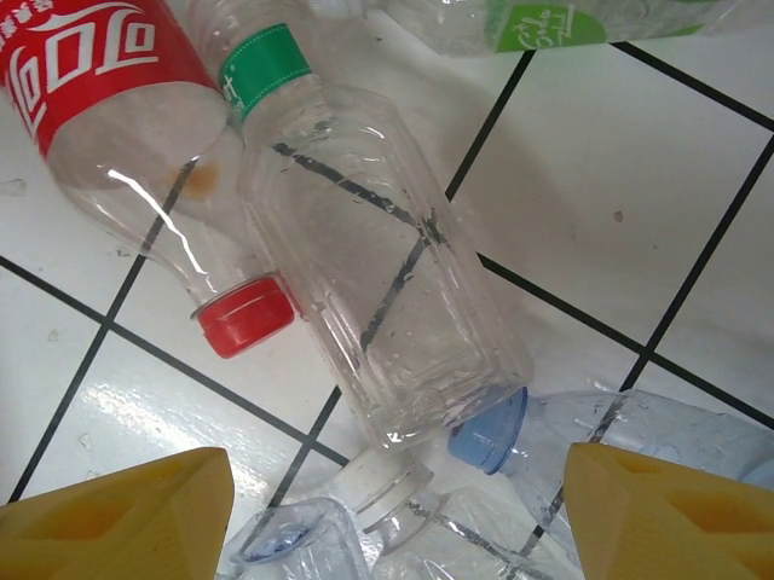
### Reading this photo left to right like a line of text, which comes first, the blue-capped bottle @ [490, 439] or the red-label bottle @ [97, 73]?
The red-label bottle.

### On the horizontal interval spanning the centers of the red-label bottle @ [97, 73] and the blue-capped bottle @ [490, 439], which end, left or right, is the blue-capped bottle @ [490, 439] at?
Right.

